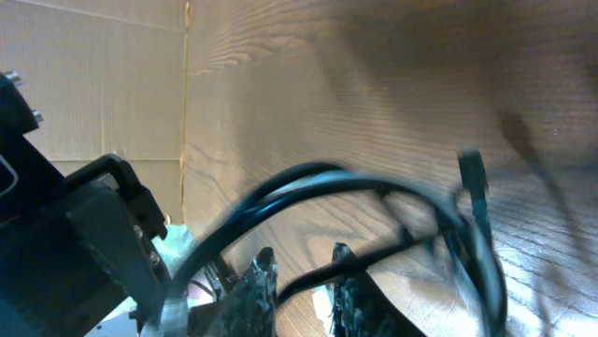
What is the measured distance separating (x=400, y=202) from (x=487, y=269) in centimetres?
7.1

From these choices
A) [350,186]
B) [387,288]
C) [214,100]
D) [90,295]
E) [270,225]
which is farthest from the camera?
[214,100]

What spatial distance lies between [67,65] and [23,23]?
0.386 ft

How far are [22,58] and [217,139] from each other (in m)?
0.549

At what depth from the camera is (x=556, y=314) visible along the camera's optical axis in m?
0.148

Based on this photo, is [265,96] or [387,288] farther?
[265,96]

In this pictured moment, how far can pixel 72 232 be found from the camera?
0.124 metres

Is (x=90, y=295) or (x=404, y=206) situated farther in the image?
(x=404, y=206)

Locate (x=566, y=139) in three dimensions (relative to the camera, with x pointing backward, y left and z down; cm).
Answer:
(-14.4, -12.9, -1.3)

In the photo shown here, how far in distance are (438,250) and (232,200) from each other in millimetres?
422

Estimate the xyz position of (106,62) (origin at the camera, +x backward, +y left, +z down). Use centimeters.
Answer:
(-82.0, 51.7, -28.6)

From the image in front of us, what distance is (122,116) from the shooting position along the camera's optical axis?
864 mm

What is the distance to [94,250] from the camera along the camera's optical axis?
0.119 metres

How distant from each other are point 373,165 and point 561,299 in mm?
142

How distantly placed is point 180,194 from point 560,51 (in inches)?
39.22

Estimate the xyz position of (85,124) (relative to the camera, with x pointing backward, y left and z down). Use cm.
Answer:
(-82.0, 57.5, -11.5)

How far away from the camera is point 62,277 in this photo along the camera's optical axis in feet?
0.415

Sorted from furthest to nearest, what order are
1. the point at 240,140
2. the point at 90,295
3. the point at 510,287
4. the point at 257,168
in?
the point at 240,140, the point at 257,168, the point at 510,287, the point at 90,295

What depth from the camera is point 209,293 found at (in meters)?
0.573

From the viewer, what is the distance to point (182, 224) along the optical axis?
99.9cm

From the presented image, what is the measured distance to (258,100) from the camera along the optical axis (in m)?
0.457

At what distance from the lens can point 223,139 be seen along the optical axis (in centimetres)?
60.6
